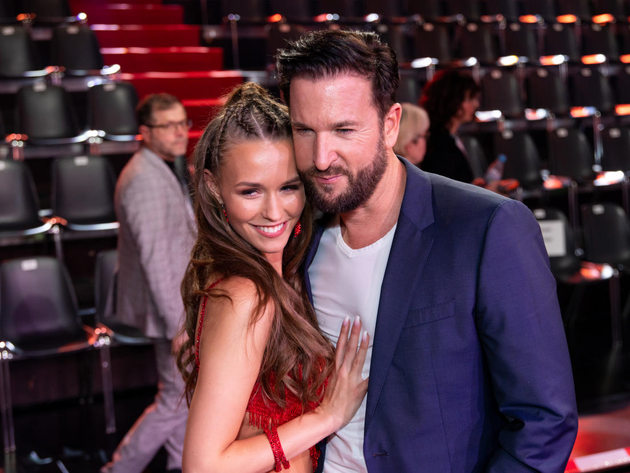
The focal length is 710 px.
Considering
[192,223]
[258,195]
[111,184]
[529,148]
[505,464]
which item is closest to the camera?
[505,464]

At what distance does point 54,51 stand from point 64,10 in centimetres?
69

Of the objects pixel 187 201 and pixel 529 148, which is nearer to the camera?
pixel 187 201

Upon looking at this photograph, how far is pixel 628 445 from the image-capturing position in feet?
10.7

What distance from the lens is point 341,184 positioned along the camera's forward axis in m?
1.37

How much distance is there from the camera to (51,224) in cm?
421

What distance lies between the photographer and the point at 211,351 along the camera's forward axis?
4.43 feet

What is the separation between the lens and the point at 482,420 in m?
1.35

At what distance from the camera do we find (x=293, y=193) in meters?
1.49

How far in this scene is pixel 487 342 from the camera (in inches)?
50.3

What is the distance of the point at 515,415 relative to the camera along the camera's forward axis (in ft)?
4.09

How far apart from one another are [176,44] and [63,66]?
4.24ft

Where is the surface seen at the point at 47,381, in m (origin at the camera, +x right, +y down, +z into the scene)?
(-1.56, 0.85, 4.13)

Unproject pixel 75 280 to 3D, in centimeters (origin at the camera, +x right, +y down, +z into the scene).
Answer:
(-152, 28, 447)

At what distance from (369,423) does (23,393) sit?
329 cm

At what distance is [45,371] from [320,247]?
10.0 ft

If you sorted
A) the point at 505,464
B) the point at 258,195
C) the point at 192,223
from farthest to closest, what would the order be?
1. the point at 192,223
2. the point at 258,195
3. the point at 505,464

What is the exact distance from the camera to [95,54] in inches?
210

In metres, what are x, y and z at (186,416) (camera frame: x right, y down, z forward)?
(-0.58, 0.80, 3.16)

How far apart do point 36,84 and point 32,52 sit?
0.46m

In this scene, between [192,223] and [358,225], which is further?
[192,223]

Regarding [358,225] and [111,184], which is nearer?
[358,225]

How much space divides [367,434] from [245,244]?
0.48 metres
